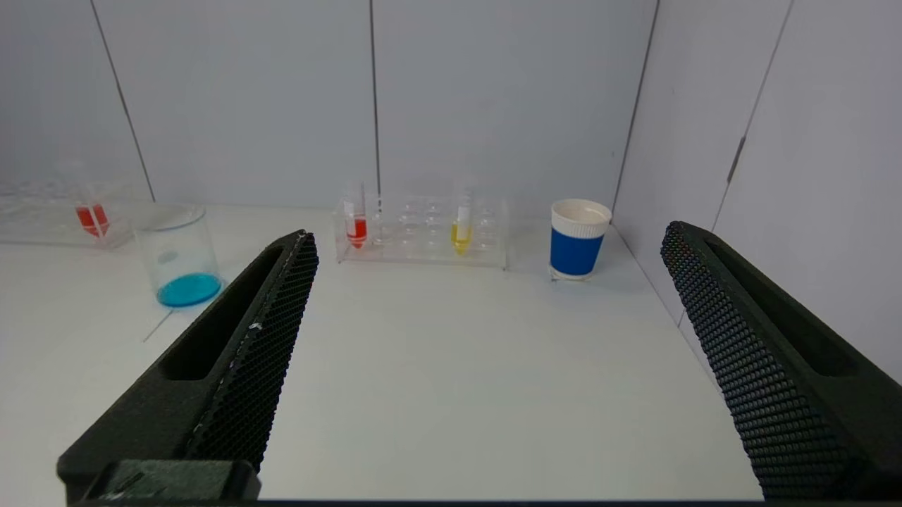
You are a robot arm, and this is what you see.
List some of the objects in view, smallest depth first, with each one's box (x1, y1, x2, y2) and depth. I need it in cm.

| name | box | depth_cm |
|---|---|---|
| clear beaker | [132, 204, 221, 308] | 49.1 |
| blue and white cup | [550, 199, 612, 280] | 56.7 |
| test tube | [343, 182, 367, 249] | 60.4 |
| test tube | [452, 186, 473, 256] | 61.0 |
| clear test tube rack | [333, 194, 509, 269] | 70.4 |
| clear test tube rack | [0, 179, 132, 249] | 72.8 |

